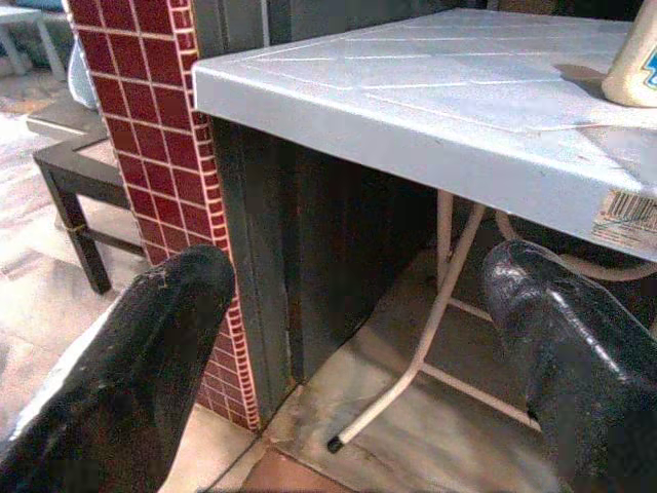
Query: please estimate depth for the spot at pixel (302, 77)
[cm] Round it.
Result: Around 38 cm.
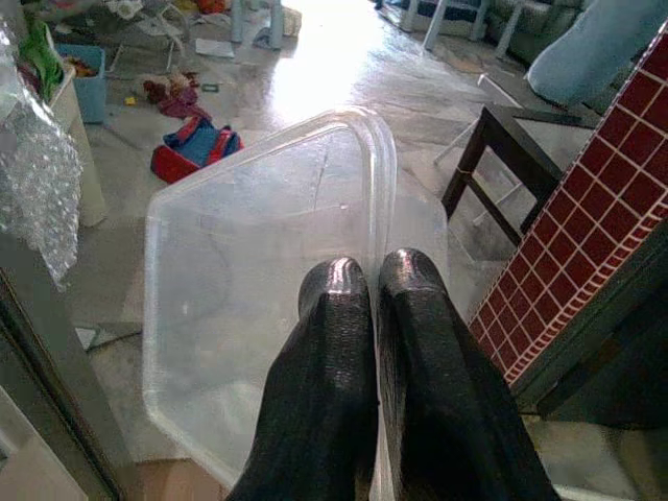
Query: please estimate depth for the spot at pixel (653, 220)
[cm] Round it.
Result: Around 54 cm.
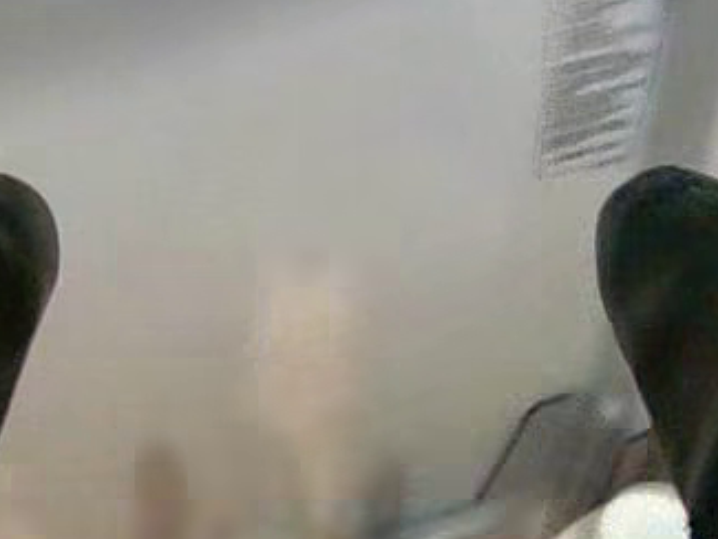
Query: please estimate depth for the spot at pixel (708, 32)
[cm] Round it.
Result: Around 24 cm.
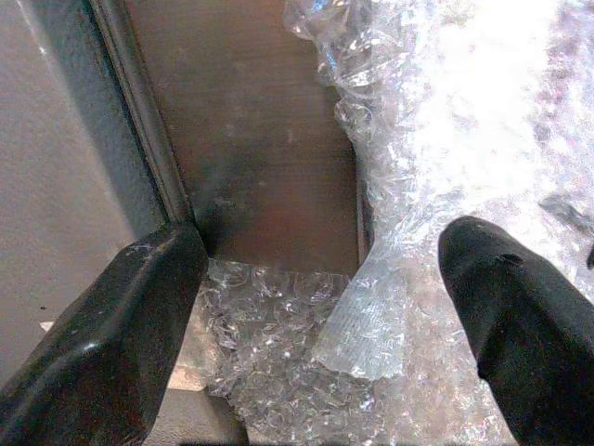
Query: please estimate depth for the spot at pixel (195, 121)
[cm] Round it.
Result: Around 9 cm.
